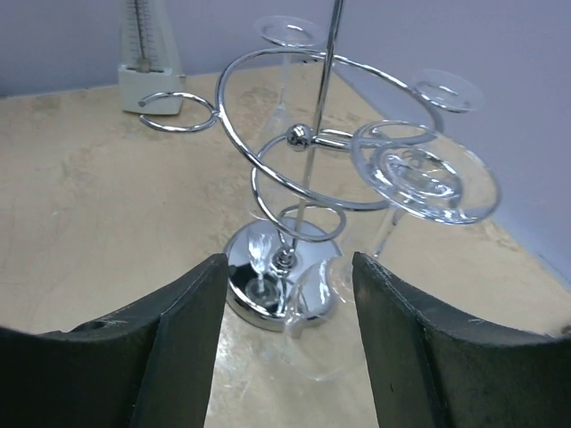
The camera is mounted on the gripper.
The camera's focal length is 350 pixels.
How far is the spot at 285,228 from where the picture was taken, in mm?
277 millimeters.
which is deeper the spot at 49,287 or the spot at 489,58
The spot at 489,58.
Does the spot at 105,53 appear deeper in the image than the spot at 242,358? Reply YES or NO.
YES.
Is it the case that the spot at 445,144 is closer to the camera than the spot at 20,217? Reply YES or NO.
YES.
Compute the norm of the vector from the spot at 489,58 to the spot at 285,228. Answer in mm.
436 millimeters.
